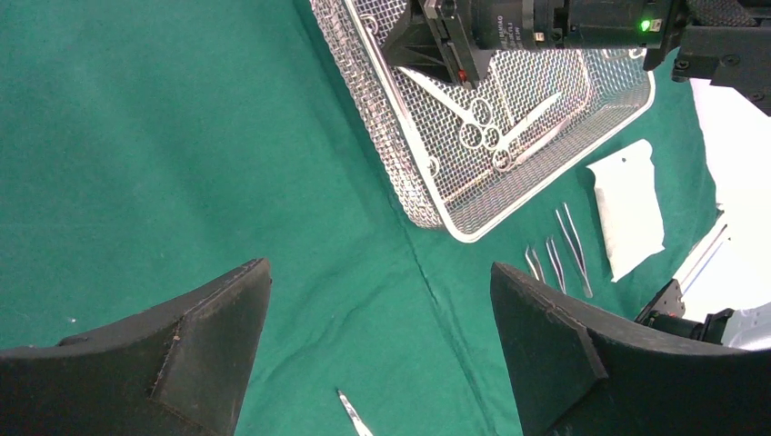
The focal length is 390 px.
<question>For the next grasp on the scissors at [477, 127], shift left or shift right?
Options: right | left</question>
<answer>right</answer>
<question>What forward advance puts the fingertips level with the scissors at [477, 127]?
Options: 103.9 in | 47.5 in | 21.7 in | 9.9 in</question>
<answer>9.9 in</answer>
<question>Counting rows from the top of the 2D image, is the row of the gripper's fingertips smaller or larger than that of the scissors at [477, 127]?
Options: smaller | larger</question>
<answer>larger</answer>
